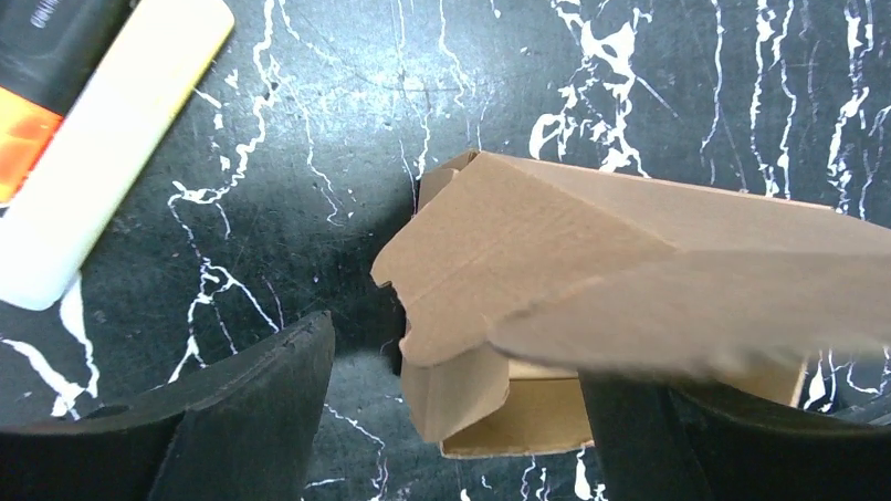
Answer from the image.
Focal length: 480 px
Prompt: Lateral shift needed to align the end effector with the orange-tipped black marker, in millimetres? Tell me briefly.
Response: Roughly 116 millimeters left for the orange-tipped black marker.

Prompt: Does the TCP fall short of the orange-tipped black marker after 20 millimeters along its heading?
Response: yes

